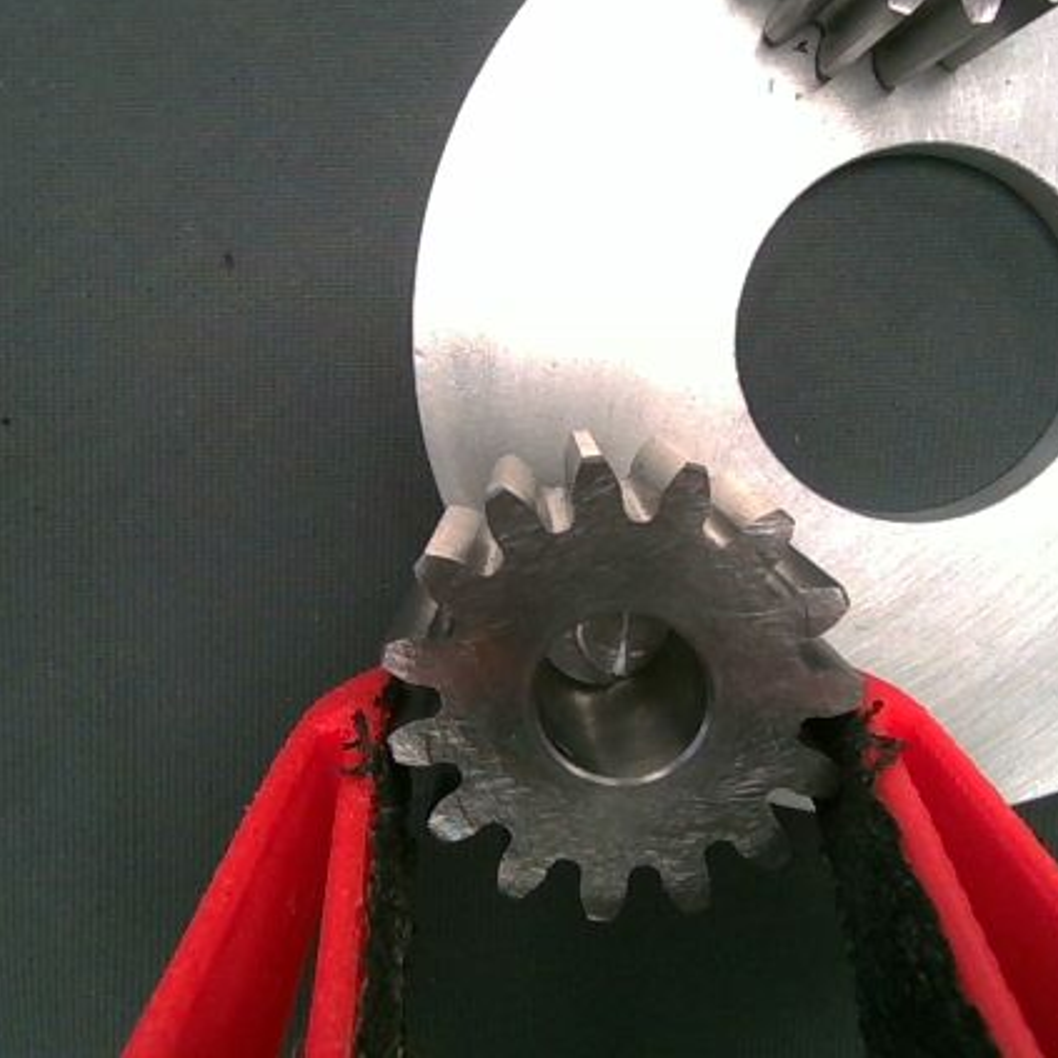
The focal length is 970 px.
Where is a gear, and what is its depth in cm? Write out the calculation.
Position in the image: (634, 759)
Opposite edges: (503, 886), (728, 494)
Size in the image = sqrt((728 - 503)**2 + (886 - 494)**2) = 452 px
Physical size ~ 4.0 cm
Distance = focal length * physical size / size in the image = 970 * 4.0 / 452 = 8.6 cm
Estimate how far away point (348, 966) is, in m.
0.06
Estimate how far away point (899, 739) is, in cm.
8.1
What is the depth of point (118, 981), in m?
0.15
